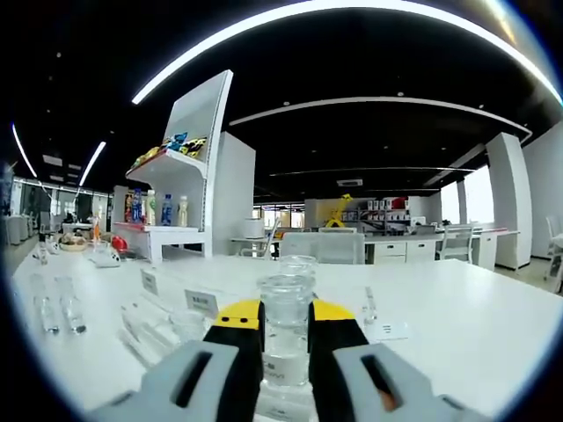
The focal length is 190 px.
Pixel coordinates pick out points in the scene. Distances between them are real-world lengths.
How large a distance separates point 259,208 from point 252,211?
2.00 metres

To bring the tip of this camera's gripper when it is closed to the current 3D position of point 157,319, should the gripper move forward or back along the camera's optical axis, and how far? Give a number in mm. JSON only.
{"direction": "forward", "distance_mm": 30}

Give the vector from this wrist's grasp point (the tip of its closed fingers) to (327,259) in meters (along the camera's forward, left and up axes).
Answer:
(0.807, -0.192, -0.196)

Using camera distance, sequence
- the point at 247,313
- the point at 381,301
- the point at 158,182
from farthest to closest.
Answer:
the point at 158,182
the point at 381,301
the point at 247,313

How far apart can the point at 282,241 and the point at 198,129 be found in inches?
36.17

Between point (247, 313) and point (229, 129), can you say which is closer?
point (247, 313)

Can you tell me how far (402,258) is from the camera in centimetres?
180.0

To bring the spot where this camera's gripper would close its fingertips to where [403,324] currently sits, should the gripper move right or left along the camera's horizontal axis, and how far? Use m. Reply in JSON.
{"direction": "right", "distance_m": 0.196}

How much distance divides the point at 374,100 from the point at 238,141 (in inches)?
96.99

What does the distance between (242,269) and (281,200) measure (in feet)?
15.66

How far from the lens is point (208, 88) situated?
1.10 metres

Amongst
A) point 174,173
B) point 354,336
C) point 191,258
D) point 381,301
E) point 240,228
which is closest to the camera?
point 354,336

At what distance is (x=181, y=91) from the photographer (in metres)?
2.00

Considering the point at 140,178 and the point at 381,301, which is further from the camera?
the point at 140,178

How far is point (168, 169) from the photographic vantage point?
0.89m

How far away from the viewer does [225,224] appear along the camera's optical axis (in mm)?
2840

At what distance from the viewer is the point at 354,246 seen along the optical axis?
89.5 centimetres

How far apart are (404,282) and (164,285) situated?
0.61 meters

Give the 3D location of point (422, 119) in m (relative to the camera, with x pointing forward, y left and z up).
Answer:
(2.341, -2.367, 1.641)

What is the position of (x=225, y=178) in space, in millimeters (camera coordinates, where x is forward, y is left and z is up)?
(2901, 1039, 555)

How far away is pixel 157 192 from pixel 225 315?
1412 mm

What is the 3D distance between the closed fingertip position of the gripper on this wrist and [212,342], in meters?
0.08

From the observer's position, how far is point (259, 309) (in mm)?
91

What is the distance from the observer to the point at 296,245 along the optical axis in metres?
1.00

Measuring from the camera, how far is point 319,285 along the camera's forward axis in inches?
21.17

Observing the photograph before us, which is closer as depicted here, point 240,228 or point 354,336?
point 354,336

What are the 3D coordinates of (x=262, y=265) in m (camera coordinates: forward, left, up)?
(0.826, 0.121, -0.250)
